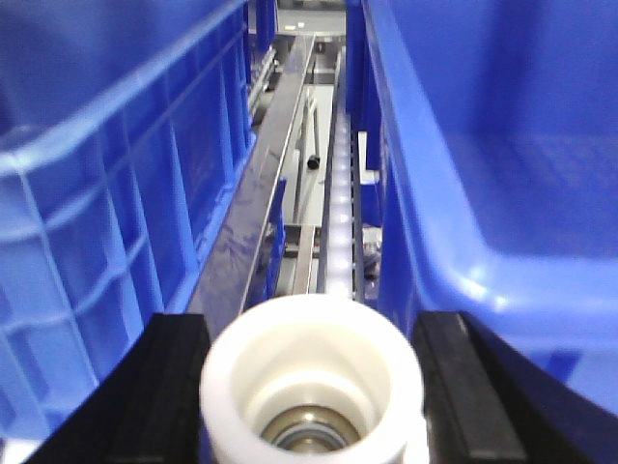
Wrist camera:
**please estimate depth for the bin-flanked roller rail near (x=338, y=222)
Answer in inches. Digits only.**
17.6

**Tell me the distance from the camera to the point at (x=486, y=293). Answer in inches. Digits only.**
5.0

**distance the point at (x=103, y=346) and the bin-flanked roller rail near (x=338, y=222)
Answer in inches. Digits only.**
9.9

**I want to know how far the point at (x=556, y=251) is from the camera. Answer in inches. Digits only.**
15.1

